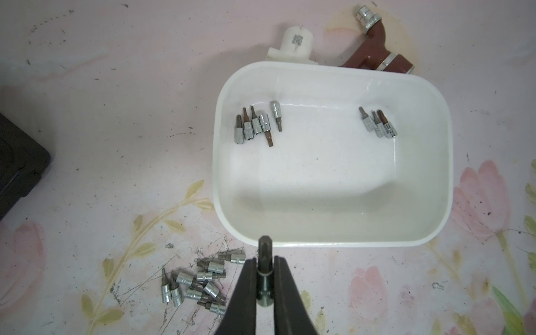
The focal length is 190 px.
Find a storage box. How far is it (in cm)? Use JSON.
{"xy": [319, 202], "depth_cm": 24.5}
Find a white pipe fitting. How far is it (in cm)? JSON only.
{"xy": [296, 43], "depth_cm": 21.3}
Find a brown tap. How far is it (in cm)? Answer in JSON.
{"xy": [374, 54], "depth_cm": 23.7}
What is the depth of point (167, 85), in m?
0.234
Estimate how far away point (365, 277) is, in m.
0.250
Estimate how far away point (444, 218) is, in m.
0.191
